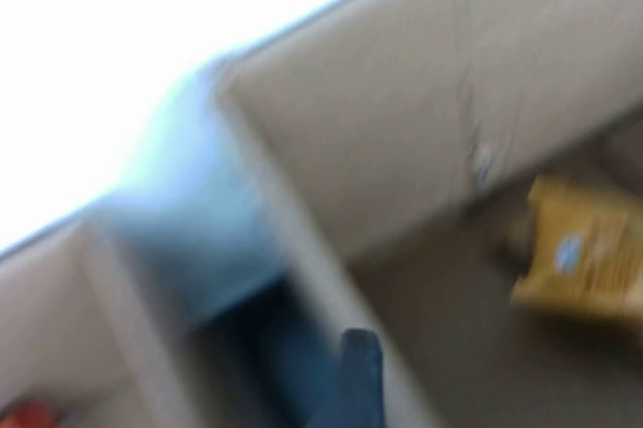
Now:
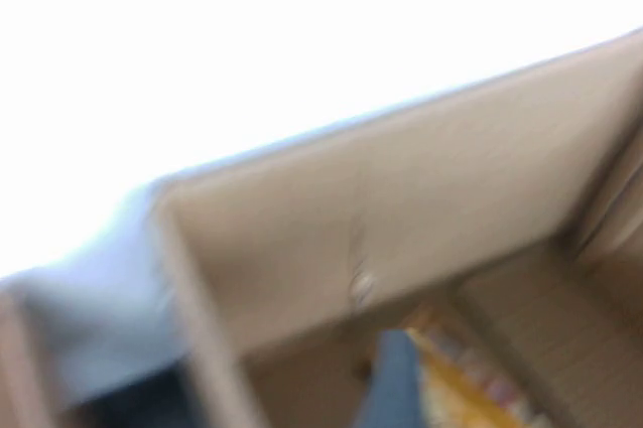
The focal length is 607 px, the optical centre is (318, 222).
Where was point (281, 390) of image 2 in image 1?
[408, 285]
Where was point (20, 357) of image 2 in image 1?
[120, 281]
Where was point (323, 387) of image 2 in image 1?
[453, 277]
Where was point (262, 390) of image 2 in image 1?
[388, 288]
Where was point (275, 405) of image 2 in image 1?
[404, 302]
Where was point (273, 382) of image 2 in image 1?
[398, 278]
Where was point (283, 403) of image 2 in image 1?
[412, 299]
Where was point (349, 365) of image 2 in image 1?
[480, 251]
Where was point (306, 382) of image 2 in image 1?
[435, 274]
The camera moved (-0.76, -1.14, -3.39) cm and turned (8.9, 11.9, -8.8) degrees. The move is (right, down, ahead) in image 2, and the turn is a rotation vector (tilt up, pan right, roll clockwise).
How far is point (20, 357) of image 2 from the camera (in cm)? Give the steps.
In image 1: (120, 281)
Lens distortion: small
With the camera's turn undone = (120, 281) rotated by (-8.9, -11.9, 8.8) degrees = (-55, 343)
Shift in x = -55 − 20 = -75 px
Pixels from centre = -55 − 318 = -373 px
Depth = (focal length × move right − pixels from centre × move ahead) ÷ shift = (607 × (-0.76) − (-373) × (-3.39)) ÷ (-75) = (-461.32 − 1264.47) ÷ (-75) = -1725.79 ÷ (-75) = 23.0 cm
